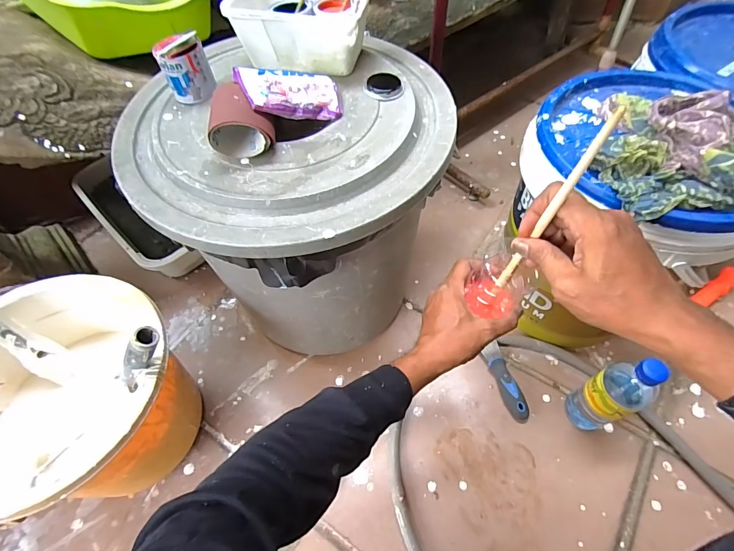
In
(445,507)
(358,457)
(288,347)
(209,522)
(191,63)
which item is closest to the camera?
(209,522)

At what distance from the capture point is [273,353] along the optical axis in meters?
0.745

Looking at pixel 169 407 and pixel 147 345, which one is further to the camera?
pixel 169 407

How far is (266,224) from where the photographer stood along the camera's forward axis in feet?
1.328

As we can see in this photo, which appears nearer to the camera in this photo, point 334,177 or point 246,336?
point 334,177

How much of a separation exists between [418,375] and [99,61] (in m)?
0.667

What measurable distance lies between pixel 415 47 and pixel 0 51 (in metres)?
0.674

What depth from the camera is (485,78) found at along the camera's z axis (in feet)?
4.401

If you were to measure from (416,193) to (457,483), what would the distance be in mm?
472

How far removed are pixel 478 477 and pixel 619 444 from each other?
24.2cm

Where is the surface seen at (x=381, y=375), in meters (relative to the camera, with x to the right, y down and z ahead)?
(0.015, 0.104, 0.401)

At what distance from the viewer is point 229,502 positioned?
274 millimetres

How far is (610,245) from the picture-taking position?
11.03 inches

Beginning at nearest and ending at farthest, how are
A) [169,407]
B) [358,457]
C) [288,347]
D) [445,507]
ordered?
[358,457] → [169,407] → [445,507] → [288,347]

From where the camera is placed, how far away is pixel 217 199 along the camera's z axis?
1.360 ft

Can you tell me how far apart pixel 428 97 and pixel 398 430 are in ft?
1.704

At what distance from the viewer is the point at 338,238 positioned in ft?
1.280

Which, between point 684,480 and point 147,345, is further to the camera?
point 684,480

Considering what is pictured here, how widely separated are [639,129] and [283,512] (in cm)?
57.8

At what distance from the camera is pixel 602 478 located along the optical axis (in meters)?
0.607

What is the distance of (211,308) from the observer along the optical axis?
0.805 meters

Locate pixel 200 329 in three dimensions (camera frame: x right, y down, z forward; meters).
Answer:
(-0.336, 0.109, 0.780)

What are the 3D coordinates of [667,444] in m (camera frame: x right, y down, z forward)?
(0.489, 0.275, 0.627)
